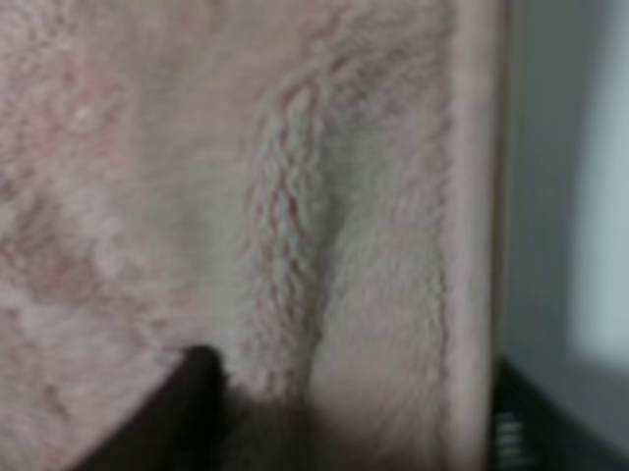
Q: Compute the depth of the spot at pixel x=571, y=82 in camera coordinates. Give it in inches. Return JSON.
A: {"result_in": 4.3}
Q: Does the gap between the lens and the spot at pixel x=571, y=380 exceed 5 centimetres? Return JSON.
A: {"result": true}
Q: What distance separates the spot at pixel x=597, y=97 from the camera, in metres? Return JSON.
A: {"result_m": 0.109}
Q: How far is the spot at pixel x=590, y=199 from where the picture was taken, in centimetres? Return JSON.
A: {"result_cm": 11.2}
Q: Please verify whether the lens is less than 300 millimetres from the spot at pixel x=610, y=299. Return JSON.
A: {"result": true}
